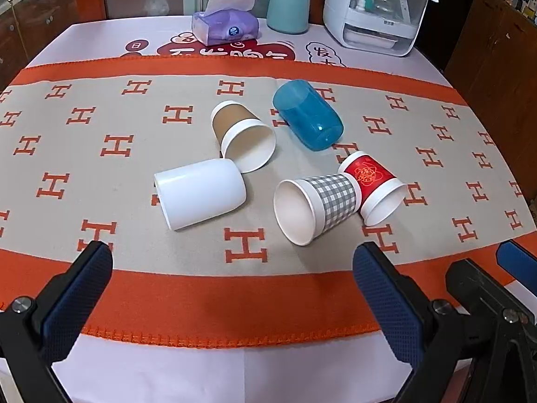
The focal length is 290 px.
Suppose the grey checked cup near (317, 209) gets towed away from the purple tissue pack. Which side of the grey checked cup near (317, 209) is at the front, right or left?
Right.

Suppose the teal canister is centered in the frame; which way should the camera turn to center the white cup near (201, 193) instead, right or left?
Left.

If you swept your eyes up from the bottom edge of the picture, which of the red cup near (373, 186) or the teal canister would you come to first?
The red cup.

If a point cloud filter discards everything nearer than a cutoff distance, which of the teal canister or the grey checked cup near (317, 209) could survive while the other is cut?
The teal canister.

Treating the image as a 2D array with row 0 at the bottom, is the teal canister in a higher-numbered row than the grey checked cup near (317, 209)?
Yes.

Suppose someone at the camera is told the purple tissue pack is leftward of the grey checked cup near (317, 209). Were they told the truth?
Yes.

